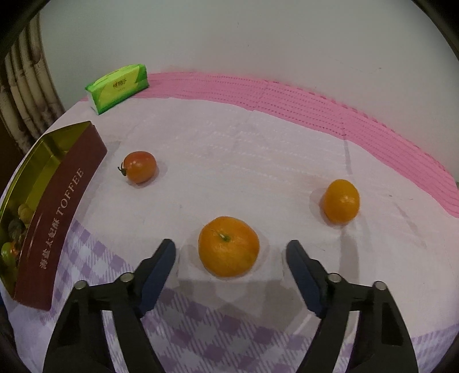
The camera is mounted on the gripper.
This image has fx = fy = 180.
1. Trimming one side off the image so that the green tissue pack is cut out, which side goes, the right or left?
left
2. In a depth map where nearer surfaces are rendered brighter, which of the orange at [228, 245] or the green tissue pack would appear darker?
the green tissue pack
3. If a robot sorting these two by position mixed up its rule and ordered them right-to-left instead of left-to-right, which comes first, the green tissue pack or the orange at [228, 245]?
the orange
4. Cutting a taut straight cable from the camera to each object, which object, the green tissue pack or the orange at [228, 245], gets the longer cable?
the green tissue pack
